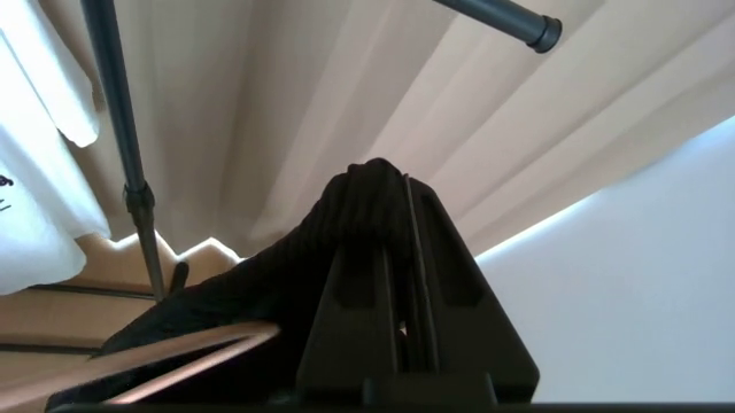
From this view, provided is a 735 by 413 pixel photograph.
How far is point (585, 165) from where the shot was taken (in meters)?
0.829

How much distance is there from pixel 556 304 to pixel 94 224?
1.169m

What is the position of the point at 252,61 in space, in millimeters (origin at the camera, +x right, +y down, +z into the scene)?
(-184, -235, 604)

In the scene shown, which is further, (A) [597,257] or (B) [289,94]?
(A) [597,257]

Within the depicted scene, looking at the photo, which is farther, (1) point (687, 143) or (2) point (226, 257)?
(2) point (226, 257)

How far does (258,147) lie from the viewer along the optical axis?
80.3 cm

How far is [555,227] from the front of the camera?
3.482 ft

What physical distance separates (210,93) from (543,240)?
0.958 m

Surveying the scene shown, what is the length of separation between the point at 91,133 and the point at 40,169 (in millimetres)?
118

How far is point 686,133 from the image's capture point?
0.708m

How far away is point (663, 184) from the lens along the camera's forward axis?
0.798 meters

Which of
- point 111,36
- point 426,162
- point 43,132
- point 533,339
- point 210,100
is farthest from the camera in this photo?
point 533,339

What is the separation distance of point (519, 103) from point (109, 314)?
3.953 ft

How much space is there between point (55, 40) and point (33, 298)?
892 millimetres

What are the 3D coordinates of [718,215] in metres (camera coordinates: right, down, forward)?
(0.666, 0.018, 0.699)

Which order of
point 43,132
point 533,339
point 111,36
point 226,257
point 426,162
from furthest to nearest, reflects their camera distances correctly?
point 226,257, point 533,339, point 426,162, point 43,132, point 111,36

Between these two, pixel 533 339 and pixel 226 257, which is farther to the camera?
pixel 226 257

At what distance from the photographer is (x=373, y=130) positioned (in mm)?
736

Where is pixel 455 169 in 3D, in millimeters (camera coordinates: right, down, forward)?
(205, -84, 859)

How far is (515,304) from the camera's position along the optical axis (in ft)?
3.829

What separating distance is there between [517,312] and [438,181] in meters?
0.550

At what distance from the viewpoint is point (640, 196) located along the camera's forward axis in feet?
2.775

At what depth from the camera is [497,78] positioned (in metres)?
0.612
